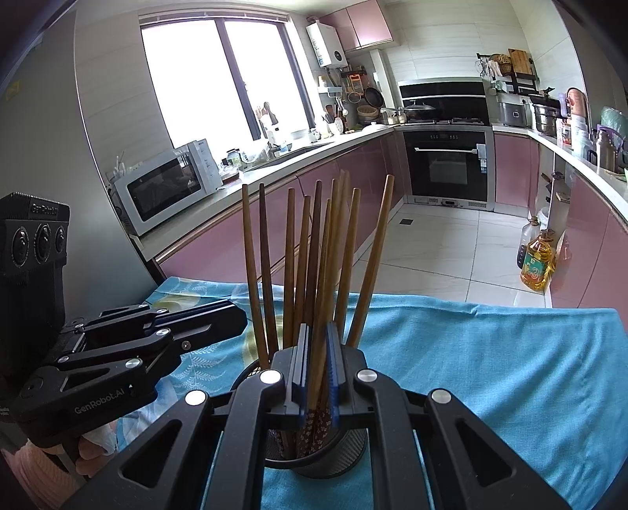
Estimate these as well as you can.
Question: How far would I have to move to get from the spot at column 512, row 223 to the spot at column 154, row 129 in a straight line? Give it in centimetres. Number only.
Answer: 263.4

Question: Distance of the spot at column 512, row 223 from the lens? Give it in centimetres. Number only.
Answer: 151.1

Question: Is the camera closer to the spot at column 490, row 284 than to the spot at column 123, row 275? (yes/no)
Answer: no

